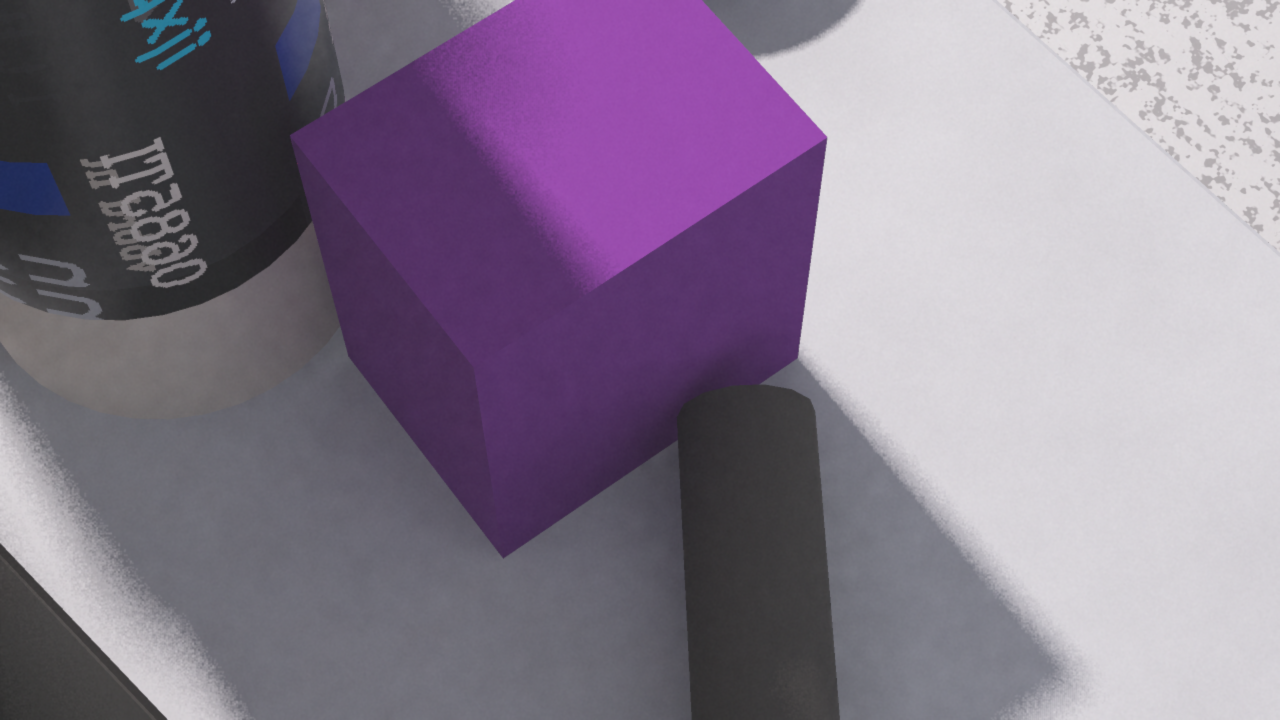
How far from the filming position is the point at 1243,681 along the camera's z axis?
0.395m

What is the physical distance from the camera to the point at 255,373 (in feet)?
1.355

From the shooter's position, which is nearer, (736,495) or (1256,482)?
(736,495)

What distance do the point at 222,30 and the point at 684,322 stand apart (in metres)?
0.092

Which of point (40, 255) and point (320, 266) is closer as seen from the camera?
point (40, 255)

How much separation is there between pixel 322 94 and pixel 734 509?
99 millimetres

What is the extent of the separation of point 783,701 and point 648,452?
0.206 feet

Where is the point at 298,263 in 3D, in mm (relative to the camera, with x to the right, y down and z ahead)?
(-60, -17, 395)

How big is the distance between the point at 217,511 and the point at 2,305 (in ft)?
0.176

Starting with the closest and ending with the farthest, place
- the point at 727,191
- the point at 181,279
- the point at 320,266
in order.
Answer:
the point at 727,191, the point at 181,279, the point at 320,266

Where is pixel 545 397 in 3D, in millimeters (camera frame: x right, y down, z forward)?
(-15, 6, 362)

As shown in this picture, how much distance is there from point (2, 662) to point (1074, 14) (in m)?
1.028

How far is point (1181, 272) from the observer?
431mm

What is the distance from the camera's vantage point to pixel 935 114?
0.448 m

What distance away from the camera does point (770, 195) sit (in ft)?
1.171

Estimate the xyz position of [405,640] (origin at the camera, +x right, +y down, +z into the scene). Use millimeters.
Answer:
(-42, 50, 399)

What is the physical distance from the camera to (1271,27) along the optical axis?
1310 mm

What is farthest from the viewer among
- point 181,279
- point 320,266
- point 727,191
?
point 320,266

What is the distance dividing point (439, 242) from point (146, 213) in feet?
0.158

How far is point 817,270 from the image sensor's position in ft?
1.417

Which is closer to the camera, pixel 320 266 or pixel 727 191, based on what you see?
pixel 727 191

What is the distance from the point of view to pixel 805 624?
1.230 ft

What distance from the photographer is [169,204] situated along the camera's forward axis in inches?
13.95
